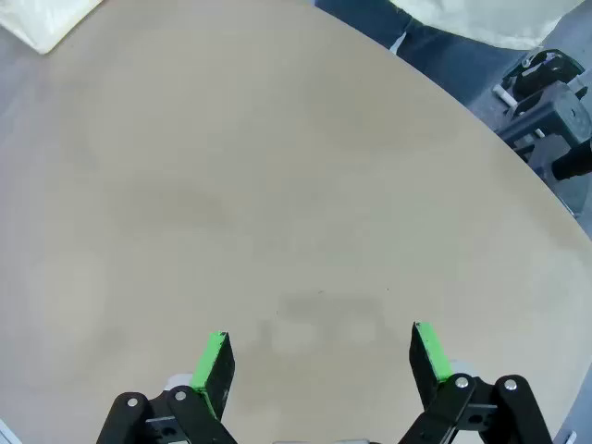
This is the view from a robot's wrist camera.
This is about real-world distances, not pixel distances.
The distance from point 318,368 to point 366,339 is 1.9 inches.
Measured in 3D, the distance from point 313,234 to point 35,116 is 13.3 inches.
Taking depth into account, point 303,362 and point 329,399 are 1.6 inches apart.
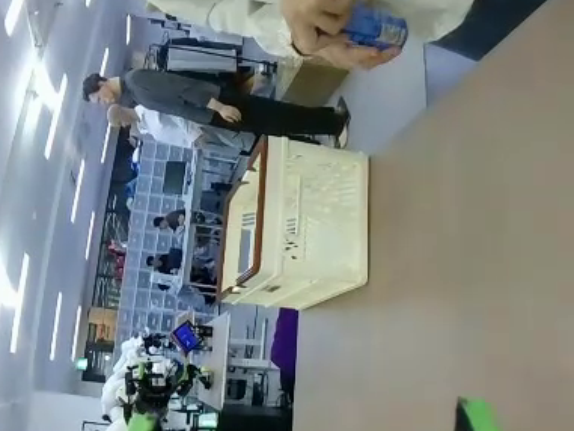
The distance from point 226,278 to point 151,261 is 188.7 inches.
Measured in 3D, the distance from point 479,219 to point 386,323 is 10.9 inches.
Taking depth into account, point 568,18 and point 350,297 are 25.3 inches apart.
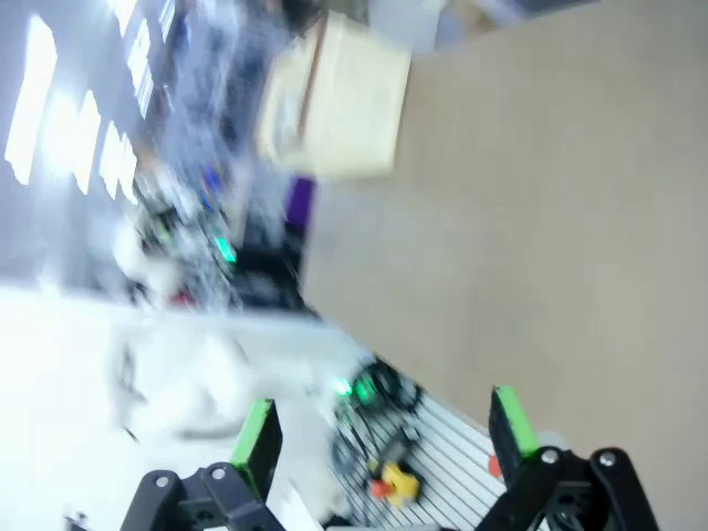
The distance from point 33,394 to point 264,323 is 50.1 inches.
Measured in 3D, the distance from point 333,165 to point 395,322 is 14.0 inches.
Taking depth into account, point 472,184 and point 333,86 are 12.7 inches apart.
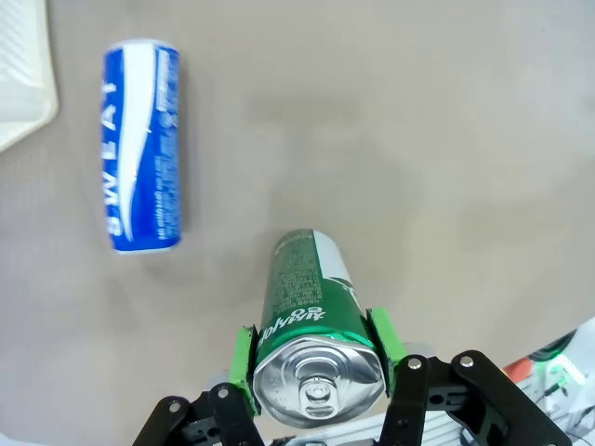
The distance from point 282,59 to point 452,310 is 10.1 inches.
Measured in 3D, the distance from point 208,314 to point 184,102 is 6.6 inches.
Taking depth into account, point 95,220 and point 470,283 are 12.9 inches apart.
